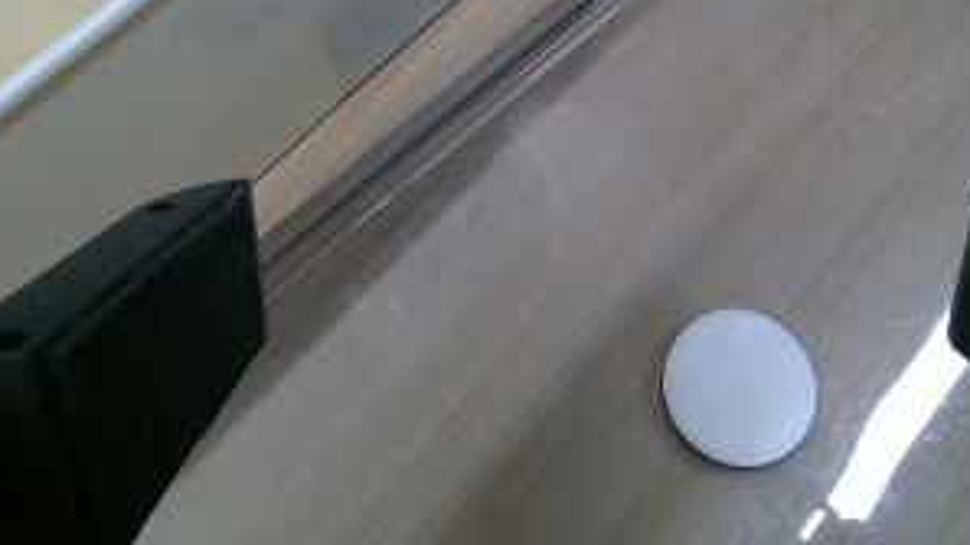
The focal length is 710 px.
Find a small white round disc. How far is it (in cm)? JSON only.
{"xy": [739, 370], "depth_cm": 16.4}
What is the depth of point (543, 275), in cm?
17.5
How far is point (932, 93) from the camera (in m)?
0.196
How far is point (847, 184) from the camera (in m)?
0.186
